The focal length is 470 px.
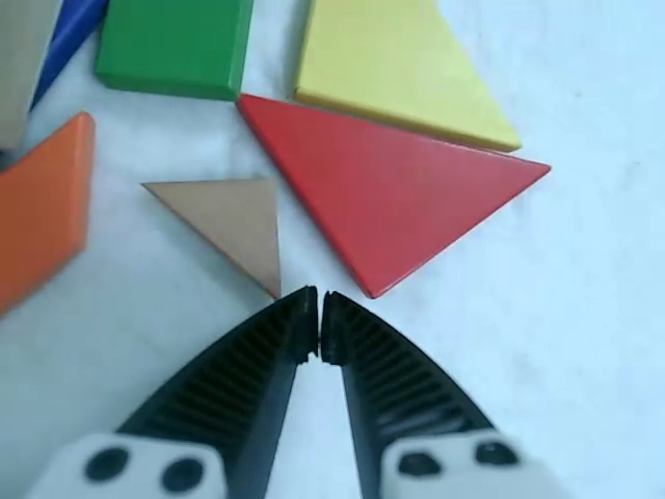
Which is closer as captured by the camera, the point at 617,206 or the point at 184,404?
the point at 184,404

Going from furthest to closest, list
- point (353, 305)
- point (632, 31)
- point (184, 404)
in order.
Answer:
point (632, 31)
point (353, 305)
point (184, 404)

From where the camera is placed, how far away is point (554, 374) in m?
0.15

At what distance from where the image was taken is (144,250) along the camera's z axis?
0.13m

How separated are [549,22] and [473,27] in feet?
0.09

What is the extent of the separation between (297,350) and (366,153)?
0.06 meters

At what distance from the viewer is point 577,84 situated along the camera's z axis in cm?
15.4

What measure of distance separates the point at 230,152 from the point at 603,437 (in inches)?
5.74

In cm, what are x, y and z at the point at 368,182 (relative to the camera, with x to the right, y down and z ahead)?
(1.2, -1.8, 13.7)

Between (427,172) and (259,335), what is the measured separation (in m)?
0.07

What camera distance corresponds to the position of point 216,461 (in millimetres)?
74

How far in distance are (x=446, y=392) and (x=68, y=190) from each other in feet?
0.34

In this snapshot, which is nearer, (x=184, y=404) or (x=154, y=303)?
(x=184, y=404)

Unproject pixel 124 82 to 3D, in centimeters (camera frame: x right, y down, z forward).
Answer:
(-5.4, -4.3, 12.8)

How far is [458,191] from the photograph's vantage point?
14.1 cm

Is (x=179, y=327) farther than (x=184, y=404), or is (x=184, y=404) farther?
(x=179, y=327)

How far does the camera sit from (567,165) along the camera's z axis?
151 millimetres

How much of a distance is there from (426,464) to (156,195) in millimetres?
96

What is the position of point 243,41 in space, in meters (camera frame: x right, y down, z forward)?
(-0.023, -0.056, 0.132)

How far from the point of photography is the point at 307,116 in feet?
0.44

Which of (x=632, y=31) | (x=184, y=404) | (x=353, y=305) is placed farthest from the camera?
(x=632, y=31)

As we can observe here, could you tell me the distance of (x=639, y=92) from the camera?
0.518ft

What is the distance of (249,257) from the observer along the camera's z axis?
132 mm
